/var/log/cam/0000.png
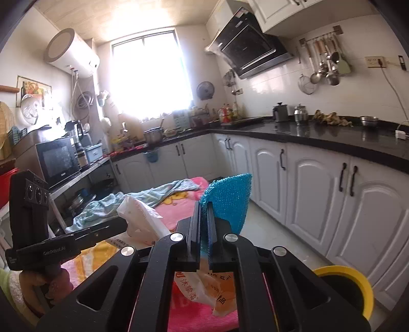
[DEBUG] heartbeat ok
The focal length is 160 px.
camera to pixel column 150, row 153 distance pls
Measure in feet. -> It's about 5.7 feet away.
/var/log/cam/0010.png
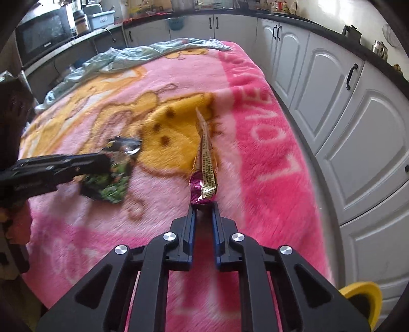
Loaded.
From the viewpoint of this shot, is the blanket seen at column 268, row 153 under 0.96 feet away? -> yep
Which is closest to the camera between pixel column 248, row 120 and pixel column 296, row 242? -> Pixel column 296, row 242 is closer.
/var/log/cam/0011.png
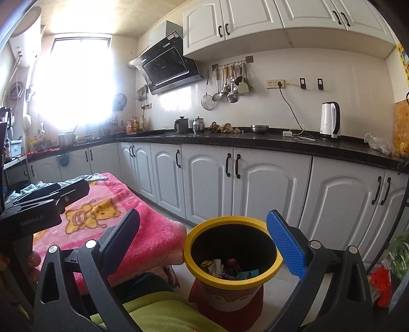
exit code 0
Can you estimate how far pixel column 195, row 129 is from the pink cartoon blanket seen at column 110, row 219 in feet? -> I'd say 3.5 feet.
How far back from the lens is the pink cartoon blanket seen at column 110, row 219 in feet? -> I'd say 1.3 feet.
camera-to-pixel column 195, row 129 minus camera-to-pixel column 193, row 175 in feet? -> Looks like 1.0 feet.
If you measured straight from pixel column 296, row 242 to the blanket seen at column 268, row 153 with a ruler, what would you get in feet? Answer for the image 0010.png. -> Around 0.3 feet, point to point.
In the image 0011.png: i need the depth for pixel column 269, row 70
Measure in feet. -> I'd estimate 3.3 feet.
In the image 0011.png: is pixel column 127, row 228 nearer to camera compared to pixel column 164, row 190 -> yep
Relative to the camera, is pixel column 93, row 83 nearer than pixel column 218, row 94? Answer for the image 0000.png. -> yep
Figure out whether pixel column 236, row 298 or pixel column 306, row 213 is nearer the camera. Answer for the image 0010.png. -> Looks like pixel column 236, row 298.
